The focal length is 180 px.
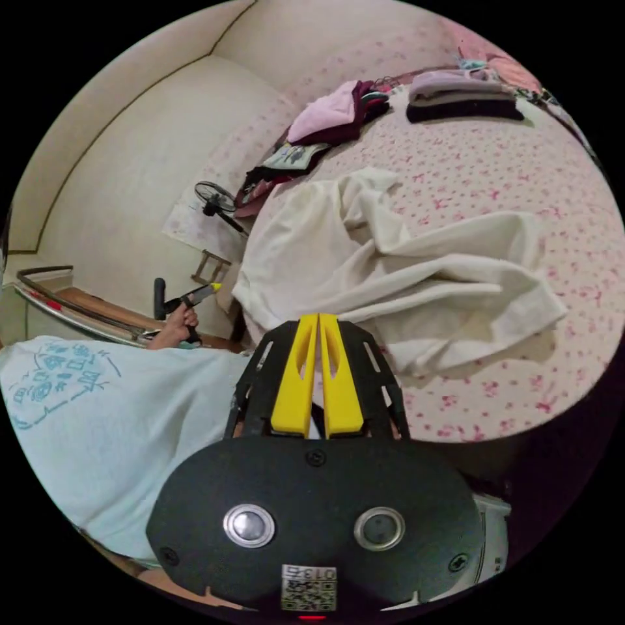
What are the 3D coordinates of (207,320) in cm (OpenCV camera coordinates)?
(-121.8, 4.3, 189.8)

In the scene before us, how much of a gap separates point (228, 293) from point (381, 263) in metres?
1.63

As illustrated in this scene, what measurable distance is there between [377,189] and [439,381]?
0.38 metres

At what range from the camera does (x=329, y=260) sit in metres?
0.35

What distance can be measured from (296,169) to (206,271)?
5.225ft

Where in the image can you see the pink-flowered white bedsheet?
[521,169]

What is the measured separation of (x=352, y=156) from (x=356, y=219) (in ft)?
1.13

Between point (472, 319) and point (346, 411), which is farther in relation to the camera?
point (472, 319)

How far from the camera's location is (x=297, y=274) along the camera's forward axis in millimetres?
412

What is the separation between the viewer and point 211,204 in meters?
1.24

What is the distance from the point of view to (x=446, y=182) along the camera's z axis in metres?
0.22

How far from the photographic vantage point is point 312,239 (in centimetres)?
41.0

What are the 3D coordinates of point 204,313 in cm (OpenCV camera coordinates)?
(-123.5, -3.8, 185.4)

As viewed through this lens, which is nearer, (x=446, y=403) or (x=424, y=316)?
(x=446, y=403)

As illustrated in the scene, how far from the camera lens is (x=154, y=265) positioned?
1382 mm

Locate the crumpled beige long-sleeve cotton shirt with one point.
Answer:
(390, 280)

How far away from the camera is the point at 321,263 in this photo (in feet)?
1.20

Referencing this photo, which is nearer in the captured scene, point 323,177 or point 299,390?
point 299,390

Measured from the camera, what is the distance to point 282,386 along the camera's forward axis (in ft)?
0.24
